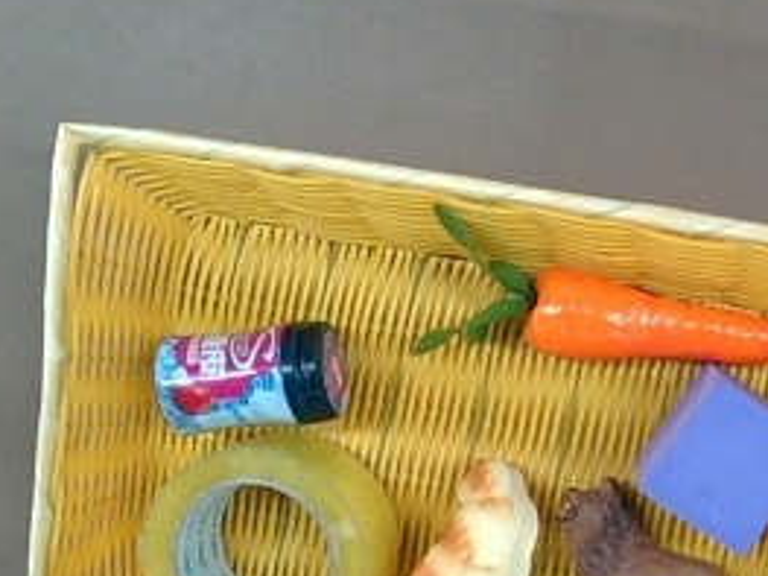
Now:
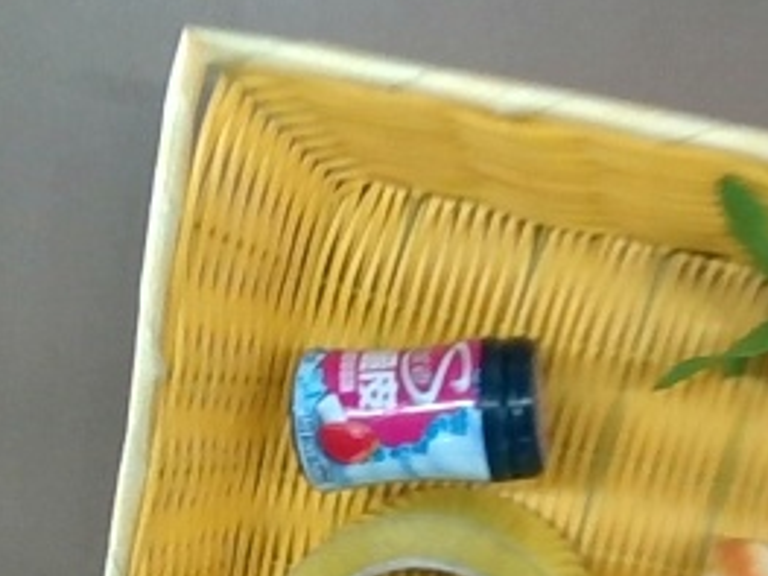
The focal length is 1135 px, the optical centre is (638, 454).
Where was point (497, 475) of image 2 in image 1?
[302, 418]
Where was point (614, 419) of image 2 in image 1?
[396, 377]
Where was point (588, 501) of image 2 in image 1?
[383, 437]
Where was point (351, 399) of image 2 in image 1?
[194, 369]
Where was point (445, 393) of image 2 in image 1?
[258, 362]
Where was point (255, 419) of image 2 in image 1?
[140, 387]
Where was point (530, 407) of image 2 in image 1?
[316, 370]
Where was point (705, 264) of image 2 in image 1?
[451, 263]
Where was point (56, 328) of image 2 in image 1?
out of view
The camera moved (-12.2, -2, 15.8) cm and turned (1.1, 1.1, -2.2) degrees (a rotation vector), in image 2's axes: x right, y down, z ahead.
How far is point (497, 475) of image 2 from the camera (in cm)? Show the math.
In image 1: (302, 418)
Lens distortion: small
With the camera's turn undone = (302, 418) rotated by (-1.1, -1.1, 2.2) degrees = (280, 426)
Parallax in x = 280 - 497 = -217 px
Pixels from centre = 280 - 638 = -358 px
Depth = (focal length * move right - pixels from centre * move ahead) / parallax = (1135 * (-12.2) - (-358) * 15.8) / (-217) = (-13847 - (-5656.4)) / (-217) = -8190.6 / (-217) = 37.7 cm
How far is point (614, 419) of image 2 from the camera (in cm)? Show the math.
In image 1: (396, 377)
Lens distortion: small
With the camera's turn undone = (396, 377) rotated by (-1.1, -1.1, 2.2) degrees = (376, 389)
Parallax in x = 376 - 614 = -238 px
Pixels from centre = 376 - 638 = -262 px
Depth = (focal length * move right - pixels from centre * move ahead) / parallax = (1135 * (-12.2) - (-262) * 15.8) / (-238) = (-13847 - (-4139.6)) / (-238) = -9707.4 / (-238) = 40.8 cm
